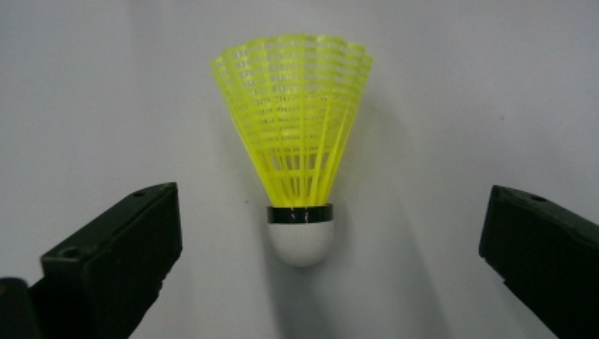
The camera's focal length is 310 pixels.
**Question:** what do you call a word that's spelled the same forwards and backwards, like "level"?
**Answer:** a word like that is called a palindrome.

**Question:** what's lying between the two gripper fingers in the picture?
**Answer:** a shuttlecock

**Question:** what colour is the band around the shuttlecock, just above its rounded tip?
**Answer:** black

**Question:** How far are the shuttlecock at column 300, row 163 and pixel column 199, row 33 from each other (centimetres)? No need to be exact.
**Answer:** approx. 12 centimeters

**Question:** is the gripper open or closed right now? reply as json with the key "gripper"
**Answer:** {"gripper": "open"}

